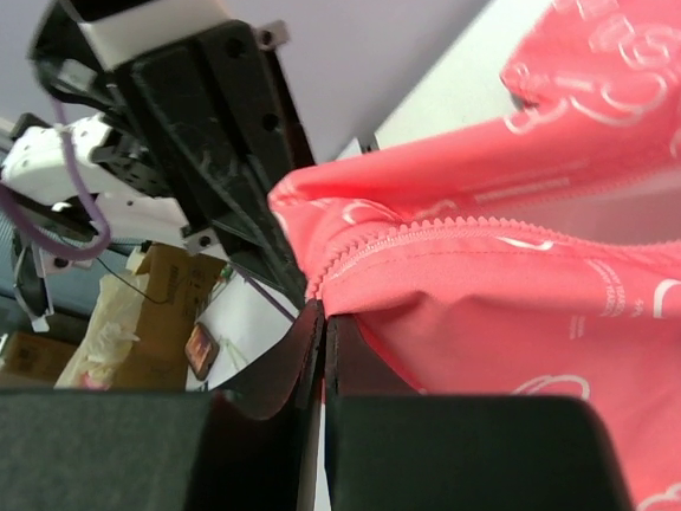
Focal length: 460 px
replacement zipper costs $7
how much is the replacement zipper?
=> $7
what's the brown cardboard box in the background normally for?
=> Storing or shipping things
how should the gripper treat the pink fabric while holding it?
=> Grip the edge gently, don't yank
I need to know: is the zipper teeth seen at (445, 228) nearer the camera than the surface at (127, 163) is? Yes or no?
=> Yes.
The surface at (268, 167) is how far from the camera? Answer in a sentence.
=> That's 192 millimeters.
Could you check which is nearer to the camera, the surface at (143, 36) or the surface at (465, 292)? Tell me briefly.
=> the surface at (465, 292)
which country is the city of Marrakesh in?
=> Marrakesh is in Morocco.
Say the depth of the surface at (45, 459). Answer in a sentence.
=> It's about 31 millimeters away.
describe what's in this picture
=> A gripper holds the edge of a pink printed fabric item with a zipper, with black and white robot arm parts, a purple cable and a cardboard box behind it.
